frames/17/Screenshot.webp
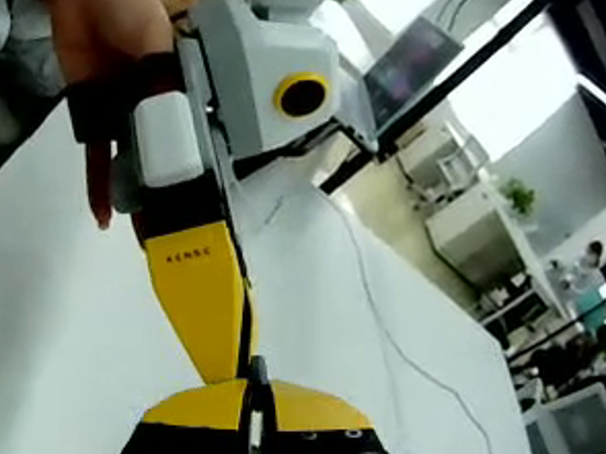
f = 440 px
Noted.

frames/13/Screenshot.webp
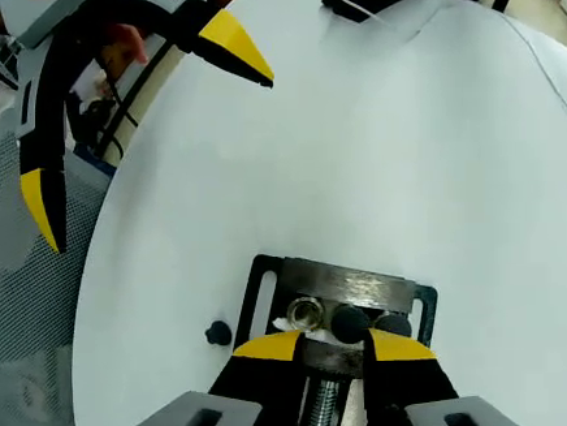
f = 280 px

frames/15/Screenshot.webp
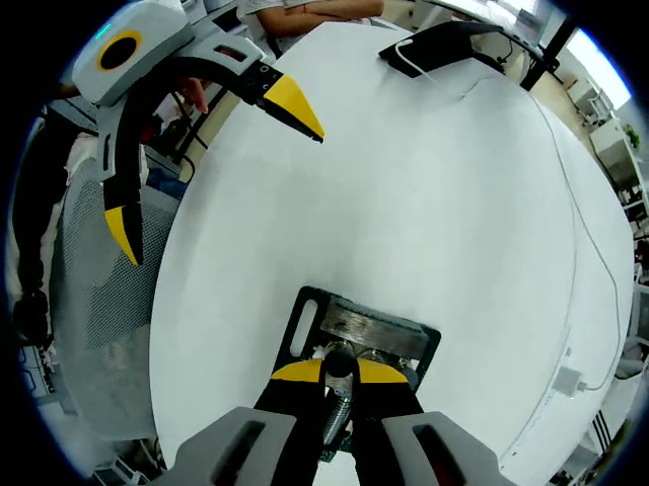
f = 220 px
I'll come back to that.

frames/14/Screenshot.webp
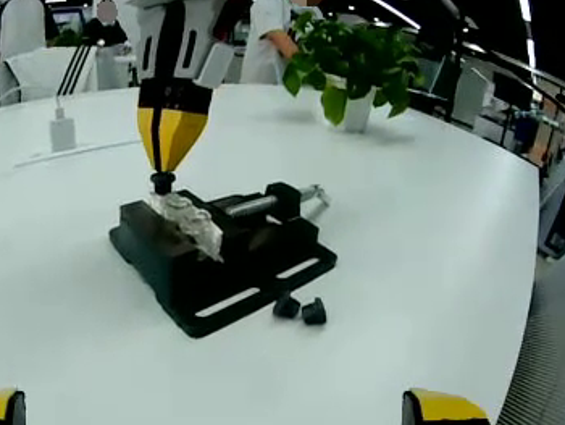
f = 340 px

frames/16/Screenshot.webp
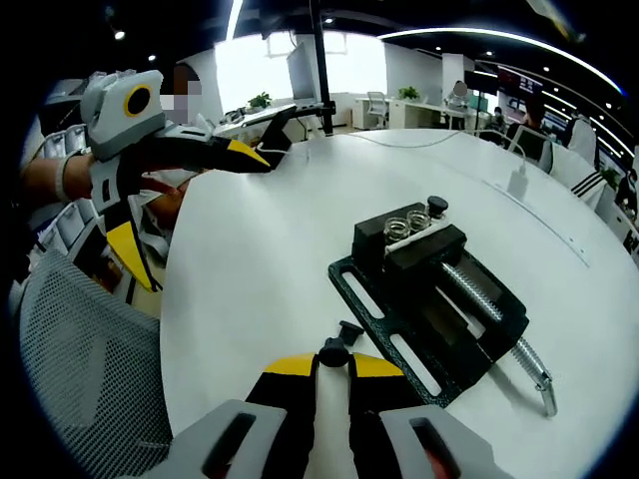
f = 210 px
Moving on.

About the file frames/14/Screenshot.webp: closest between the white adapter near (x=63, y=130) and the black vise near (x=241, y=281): The black vise.
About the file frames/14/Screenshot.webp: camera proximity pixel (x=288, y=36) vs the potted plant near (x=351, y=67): The potted plant near (x=351, y=67).
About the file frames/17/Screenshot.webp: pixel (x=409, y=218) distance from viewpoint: 4241 mm.
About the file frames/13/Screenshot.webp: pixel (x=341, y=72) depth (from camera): 258 mm.
